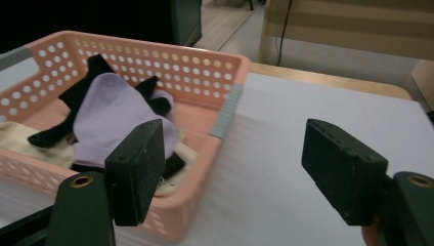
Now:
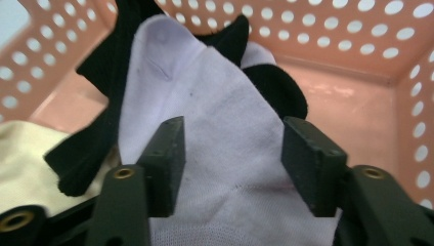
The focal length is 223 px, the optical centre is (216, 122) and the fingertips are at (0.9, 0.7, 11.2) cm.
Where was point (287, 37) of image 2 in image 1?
[180, 88]
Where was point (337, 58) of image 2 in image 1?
[204, 100]
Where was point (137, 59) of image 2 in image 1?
[93, 90]
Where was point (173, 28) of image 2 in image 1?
[118, 79]
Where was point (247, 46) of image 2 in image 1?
[156, 91]
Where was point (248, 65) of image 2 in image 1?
[153, 98]
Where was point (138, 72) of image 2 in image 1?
[92, 95]
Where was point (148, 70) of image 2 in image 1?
[99, 97]
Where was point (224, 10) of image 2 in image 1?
[147, 74]
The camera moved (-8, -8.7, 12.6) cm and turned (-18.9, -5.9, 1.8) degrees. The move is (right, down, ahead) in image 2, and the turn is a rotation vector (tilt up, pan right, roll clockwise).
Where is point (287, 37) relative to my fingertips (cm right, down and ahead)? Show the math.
In image 1: (180, 88)
Lens distortion: small
Corrected for the turn = (180, 88) rotated by (18.9, 5.9, -1.8) degrees = (198, 7)
Parallax in x = 198 - 287 = -89 px
Pixels from centre = 198 - 216 = -18 px
Depth = (focal length * move right - pixels from centre * move ahead) / parallax = (223 * (-8) - (-18) * 12.6) / (-89) = (-1784 - (-226.8)) / (-89) = -1557.2 / (-89) = 17.5 cm
Right of the camera = (x - centre x) * depth / focal length = (287 - 216) * 17.5 / 223 = 5.6 cm
Down from the camera = (y - centre y) * depth / focal length = (37 - 122) * 17.5 / 223 = -6.7 cm
From the fingertips = (right, down, depth) - fingertips = (5.6, -6.7, 17.5) - (0.9, 0.7, 11.2) = (4.7, -7.4, 6.3) cm
Between the fingers? no
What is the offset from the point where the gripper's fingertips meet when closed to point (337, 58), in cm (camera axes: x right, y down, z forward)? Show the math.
In image 1: (204, 100)
Lens distortion: small
Corrected for the turn = (204, 100) rotated by (18.9, 5.9, -1.8) degrees = (225, 20)
Parallax in x = 225 - 337 = -112 px
Pixels from centre = 225 - 216 = 9 px
Depth = (focal length * move right - pixels from centre * move ahead) / parallax = (223 * (-8) - 9 * 12.6) / (-112) = (-1784 - 113.4) / (-112) = -1897.4 / (-112) = 16.9 cm
Right of the camera = (x - centre x) * depth / focal length = (337 - 216) * 16.9 / 223 = 9.2 cm
Down from the camera = (y - centre y) * depth / focal length = (58 - 122) * 16.9 / 223 = -4.9 cm
From the fingertips = (right, down, depth) - fingertips = (9.2, -4.9, 16.9) - (0.9, 0.7, 11.2) = (8.3, -5.6, 5.7) cm
Between the fingers? no
